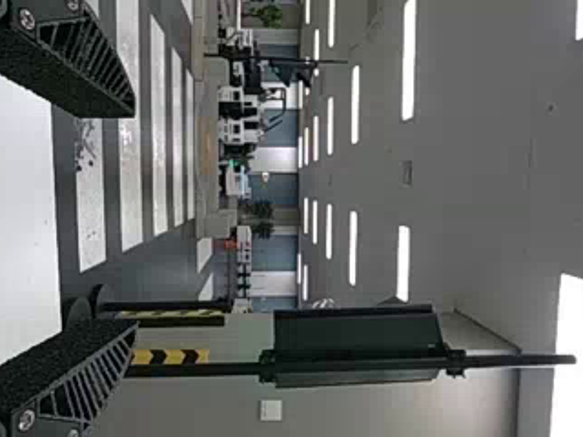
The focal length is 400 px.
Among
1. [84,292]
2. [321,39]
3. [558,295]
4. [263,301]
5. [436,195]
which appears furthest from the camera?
[263,301]

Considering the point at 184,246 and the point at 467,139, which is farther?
the point at 184,246

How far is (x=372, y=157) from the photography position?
5.697m

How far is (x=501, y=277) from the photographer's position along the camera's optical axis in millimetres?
2655

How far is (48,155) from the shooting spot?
0.666m

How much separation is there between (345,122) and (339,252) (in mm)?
2480

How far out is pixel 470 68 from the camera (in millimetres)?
3043

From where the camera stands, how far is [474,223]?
2.998m

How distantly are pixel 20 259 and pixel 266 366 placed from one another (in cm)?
115.2

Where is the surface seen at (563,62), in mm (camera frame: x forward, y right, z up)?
(2102, 1434, 823)

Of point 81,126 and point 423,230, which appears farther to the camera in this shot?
point 423,230

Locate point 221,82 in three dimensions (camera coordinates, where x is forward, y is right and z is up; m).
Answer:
(6.707, -1.201, 2.320)

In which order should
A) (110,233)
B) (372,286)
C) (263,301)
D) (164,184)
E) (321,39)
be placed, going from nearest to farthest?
(110,233)
(164,184)
(372,286)
(321,39)
(263,301)

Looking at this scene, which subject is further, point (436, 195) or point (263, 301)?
point (263, 301)

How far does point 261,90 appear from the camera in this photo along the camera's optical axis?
10284 mm

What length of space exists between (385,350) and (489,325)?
149.5 centimetres

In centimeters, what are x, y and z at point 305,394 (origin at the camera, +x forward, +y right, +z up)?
(241.2, 8.2, -107.2)

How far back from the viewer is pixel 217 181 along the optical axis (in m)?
7.750

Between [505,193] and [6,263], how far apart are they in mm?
2749

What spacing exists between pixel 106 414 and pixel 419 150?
11.424ft

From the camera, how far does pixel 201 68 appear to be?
20.917ft

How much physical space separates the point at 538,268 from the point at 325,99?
777.7 centimetres

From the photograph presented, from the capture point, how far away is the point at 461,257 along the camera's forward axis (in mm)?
3179
